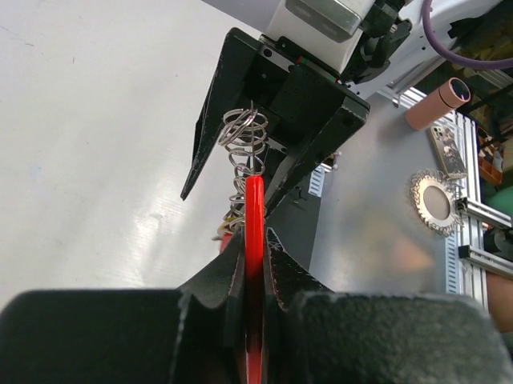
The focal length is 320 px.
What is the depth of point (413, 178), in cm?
75.1
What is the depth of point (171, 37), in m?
0.626
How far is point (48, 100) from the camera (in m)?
0.499
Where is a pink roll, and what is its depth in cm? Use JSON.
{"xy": [447, 98], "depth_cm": 71.2}
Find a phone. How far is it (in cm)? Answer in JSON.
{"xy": [442, 138], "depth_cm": 83.0}
